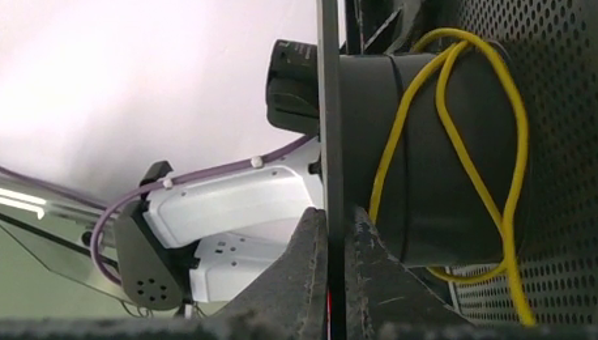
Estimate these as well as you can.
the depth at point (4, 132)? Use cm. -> 93.4
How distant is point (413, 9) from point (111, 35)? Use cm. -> 63.7
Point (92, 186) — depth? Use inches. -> 38.3
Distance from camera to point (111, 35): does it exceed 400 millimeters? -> Yes.
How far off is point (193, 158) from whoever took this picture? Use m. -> 0.915
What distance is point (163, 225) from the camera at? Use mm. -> 542
